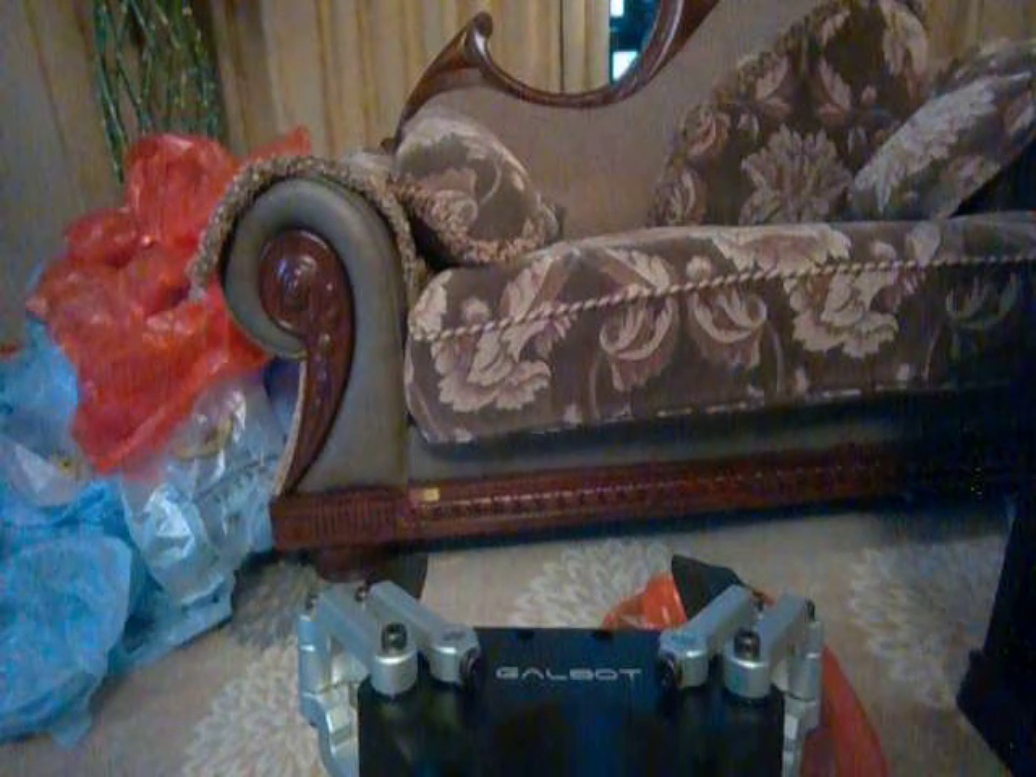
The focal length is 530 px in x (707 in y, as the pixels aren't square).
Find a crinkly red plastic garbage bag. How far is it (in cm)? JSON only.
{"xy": [146, 343], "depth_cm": 97.7}
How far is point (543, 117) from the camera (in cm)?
167.9
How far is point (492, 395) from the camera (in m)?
0.889
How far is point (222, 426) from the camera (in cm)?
102.6
